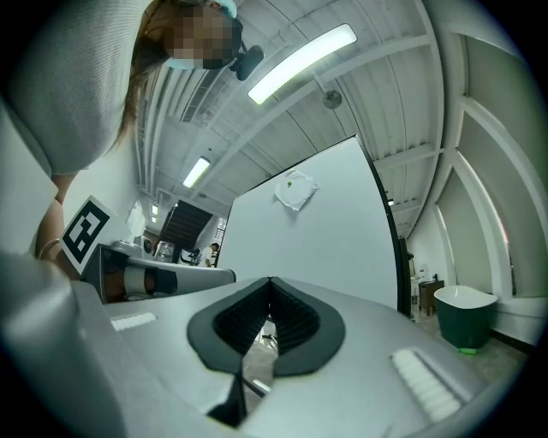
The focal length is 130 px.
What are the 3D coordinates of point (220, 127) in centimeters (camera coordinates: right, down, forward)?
(-73.6, -121.1, 151.2)

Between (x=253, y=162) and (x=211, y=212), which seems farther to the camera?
(x=211, y=212)

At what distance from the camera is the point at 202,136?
5.242 ft

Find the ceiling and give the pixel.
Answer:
(360, 94)

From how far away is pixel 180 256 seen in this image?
11.774 ft

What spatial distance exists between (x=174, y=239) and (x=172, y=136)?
3.775 meters

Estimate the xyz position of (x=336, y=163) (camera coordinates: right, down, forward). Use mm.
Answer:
(300, -245, 555)

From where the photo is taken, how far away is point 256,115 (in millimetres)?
1358

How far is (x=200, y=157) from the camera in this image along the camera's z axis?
165.6 centimetres

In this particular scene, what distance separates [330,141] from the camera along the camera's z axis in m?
1.563

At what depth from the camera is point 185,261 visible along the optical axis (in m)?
3.503

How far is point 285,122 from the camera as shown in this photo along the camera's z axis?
1414 millimetres

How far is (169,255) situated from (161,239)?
0.891 meters

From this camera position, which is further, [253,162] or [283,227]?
[253,162]

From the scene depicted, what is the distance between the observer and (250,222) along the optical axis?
2.781ft

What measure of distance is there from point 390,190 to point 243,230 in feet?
9.662

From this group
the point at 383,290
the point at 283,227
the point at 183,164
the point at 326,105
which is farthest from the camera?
the point at 183,164

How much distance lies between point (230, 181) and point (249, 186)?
1.341ft
